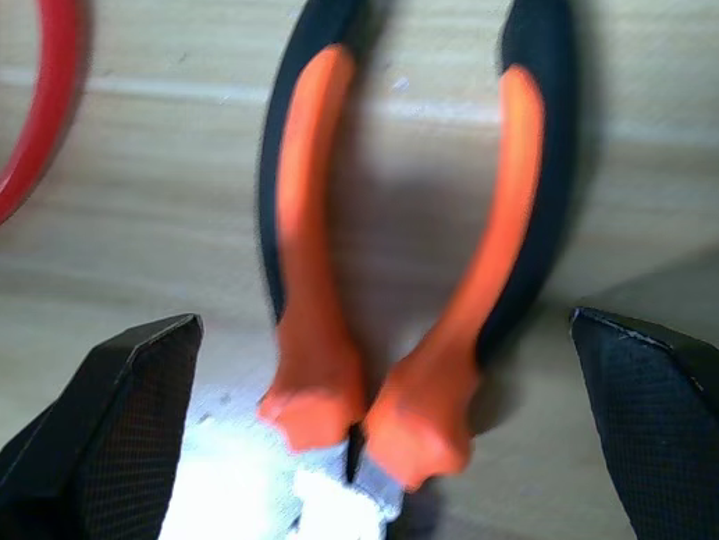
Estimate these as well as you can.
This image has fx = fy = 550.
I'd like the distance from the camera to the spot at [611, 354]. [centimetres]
8.7
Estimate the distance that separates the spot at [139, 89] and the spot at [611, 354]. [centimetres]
11.8
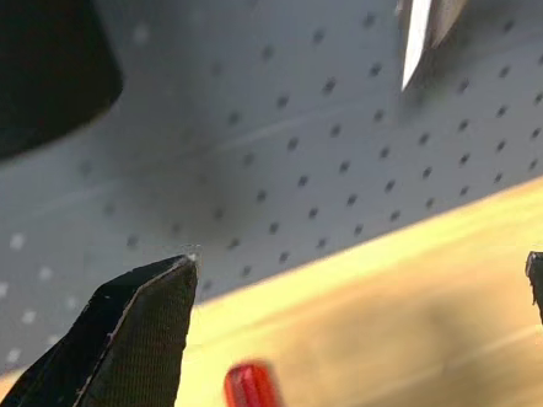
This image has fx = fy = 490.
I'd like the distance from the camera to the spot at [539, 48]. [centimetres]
25.0
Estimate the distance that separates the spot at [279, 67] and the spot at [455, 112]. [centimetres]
10.5
